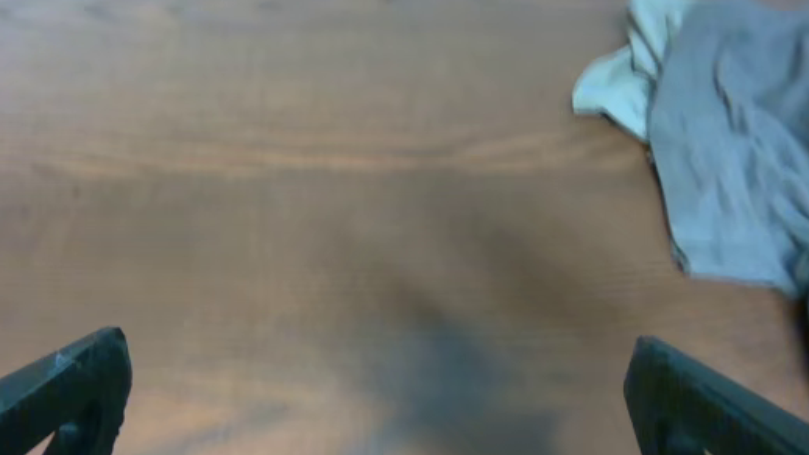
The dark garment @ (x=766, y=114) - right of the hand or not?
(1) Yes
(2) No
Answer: (1) Yes
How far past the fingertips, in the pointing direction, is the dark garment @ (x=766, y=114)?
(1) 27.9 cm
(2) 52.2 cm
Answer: (1) 27.9 cm
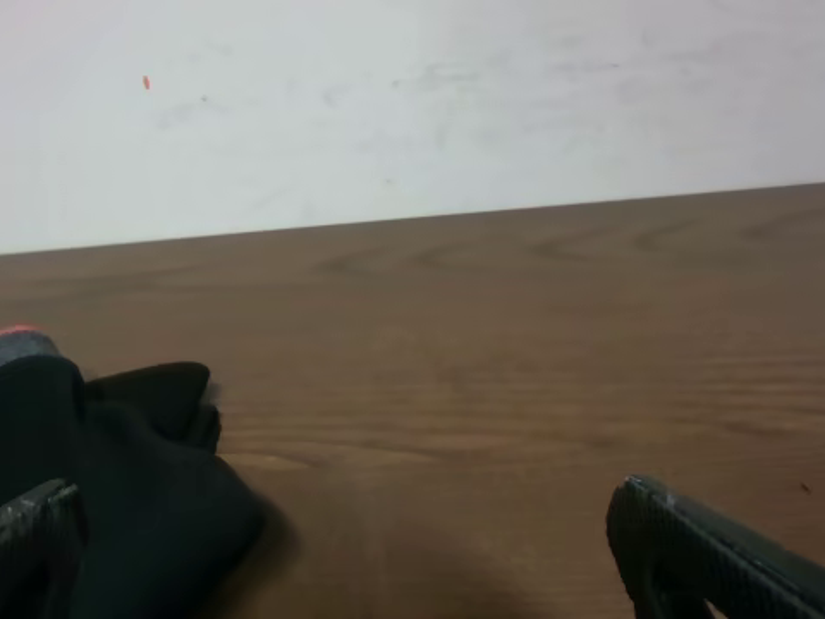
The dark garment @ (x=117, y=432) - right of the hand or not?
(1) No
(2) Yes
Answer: (1) No
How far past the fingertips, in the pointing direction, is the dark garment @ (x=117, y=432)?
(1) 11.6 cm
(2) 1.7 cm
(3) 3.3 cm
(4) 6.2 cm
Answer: (1) 11.6 cm
